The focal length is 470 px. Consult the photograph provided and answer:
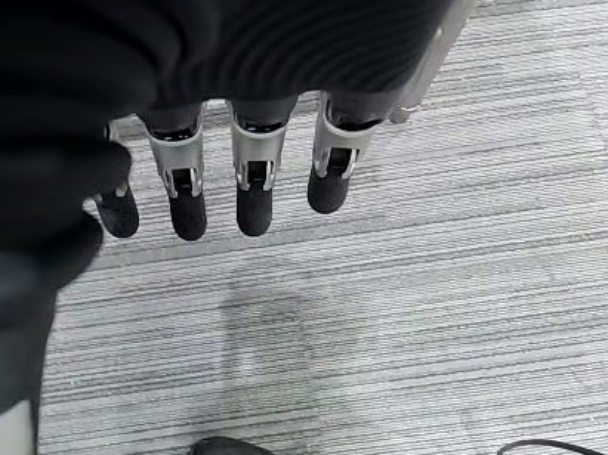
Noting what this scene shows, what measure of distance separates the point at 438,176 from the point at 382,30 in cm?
66.4

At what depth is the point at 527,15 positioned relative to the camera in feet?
2.652

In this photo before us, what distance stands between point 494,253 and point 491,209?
63 millimetres

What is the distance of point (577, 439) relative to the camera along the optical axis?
636mm

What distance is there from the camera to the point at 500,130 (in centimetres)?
74.7

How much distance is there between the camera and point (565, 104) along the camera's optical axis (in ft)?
2.535

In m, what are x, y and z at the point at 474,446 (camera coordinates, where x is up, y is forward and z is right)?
(-0.283, 0.615, 0.215)

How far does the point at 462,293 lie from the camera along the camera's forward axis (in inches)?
26.36

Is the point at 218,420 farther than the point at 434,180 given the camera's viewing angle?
No

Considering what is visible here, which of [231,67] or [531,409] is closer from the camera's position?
[231,67]

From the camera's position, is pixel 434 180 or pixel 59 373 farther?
pixel 434 180

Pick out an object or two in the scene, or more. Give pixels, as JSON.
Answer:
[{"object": "grey floor", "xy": [474, 253]}]

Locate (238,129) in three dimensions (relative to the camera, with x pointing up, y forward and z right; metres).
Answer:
(0.034, 0.168, -0.023)

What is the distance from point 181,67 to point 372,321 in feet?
1.979

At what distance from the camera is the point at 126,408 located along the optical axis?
56.4 centimetres

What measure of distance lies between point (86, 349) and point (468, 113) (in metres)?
0.636

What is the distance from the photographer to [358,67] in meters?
0.081

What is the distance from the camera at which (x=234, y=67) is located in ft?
0.239
